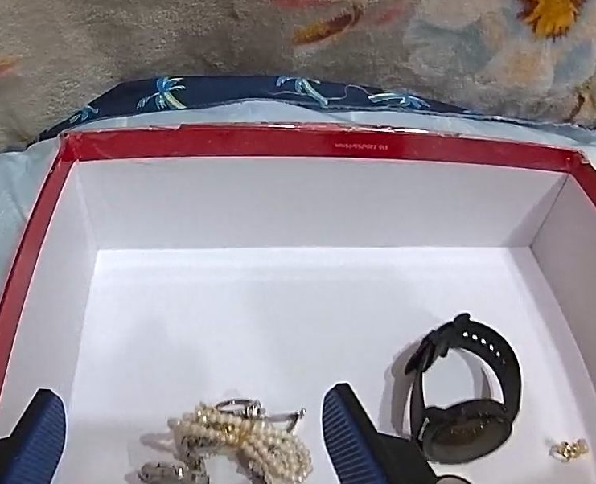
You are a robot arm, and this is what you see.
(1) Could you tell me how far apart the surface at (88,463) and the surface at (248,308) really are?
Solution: 4.9 inches.
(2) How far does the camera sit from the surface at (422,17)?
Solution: 14.1 inches.
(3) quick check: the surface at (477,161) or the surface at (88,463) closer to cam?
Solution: The surface at (88,463).
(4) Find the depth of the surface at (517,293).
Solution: 12.6 inches.
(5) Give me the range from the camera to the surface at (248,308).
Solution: 11.2 inches.
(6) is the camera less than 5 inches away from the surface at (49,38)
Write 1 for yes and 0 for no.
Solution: 0
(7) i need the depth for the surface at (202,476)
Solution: 7.8 inches.
